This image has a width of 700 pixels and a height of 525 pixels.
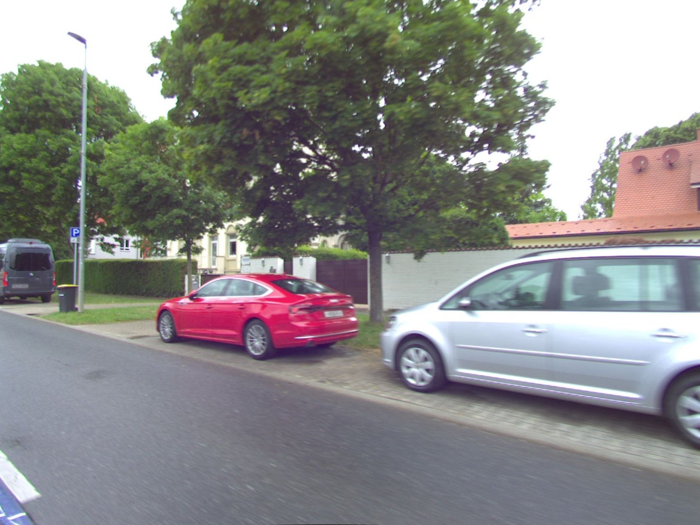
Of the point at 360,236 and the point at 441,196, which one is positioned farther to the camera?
the point at 360,236

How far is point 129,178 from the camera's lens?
13773 millimetres

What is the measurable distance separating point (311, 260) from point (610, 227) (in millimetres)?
16690

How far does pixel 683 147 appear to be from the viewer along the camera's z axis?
26298 millimetres

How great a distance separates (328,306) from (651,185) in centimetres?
2627

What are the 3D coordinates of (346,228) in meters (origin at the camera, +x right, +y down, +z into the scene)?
(-0.09, -0.77, 10.15)

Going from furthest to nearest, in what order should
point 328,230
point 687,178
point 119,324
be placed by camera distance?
point 687,178, point 119,324, point 328,230

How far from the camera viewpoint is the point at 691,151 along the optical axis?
25.9 meters

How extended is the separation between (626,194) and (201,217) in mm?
24087

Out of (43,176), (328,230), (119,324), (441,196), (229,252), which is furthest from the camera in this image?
(229,252)

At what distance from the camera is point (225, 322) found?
738 cm

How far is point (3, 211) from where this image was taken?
20155mm

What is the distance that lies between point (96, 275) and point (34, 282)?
12.7m

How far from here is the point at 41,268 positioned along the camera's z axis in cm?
1818

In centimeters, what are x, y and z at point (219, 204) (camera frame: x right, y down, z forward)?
(-446, -191, 1470)

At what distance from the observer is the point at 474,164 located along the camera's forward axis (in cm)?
1022

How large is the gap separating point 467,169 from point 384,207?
250 centimetres

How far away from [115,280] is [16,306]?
10558mm

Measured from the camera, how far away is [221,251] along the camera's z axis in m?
33.8

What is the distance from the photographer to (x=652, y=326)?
380 centimetres

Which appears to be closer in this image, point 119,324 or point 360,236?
point 360,236

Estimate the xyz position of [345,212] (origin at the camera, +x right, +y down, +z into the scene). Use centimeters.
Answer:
(-9, -90, 807)

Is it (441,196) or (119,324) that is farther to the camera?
(119,324)
